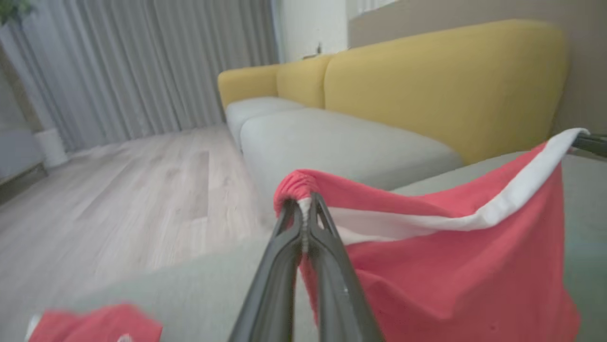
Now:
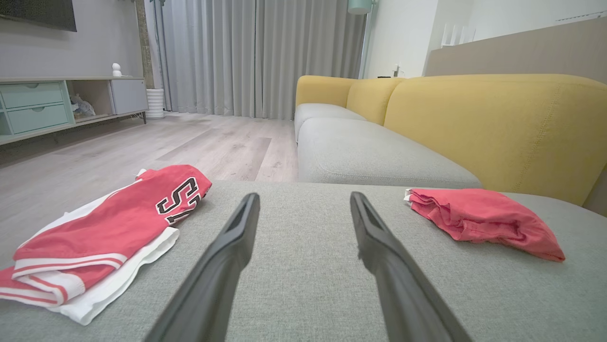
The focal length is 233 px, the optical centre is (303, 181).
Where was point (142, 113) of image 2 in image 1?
[39, 165]
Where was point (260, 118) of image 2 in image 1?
[187, 129]
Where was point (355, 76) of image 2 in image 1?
[276, 60]
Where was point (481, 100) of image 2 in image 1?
[429, 64]
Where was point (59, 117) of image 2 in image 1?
out of view
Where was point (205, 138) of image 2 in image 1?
[130, 174]
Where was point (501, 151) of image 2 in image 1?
[466, 114]
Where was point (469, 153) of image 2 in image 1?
[431, 121]
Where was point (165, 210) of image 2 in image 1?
out of view
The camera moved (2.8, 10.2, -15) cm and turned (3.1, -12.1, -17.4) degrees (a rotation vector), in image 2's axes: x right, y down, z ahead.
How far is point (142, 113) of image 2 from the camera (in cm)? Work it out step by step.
In image 1: (39, 165)
Lens distortion: too large to triangulate
Depth ~ 260.4 cm
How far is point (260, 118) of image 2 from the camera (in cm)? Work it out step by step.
In image 1: (187, 129)
Lens distortion: small
Corrected for the turn = (187, 129) rotated by (-3.1, 12.1, 17.4) degrees = (260, 123)
Shift in y = 123 - 118 = 5 px, too small to triangulate
Depth ~ 360.1 cm
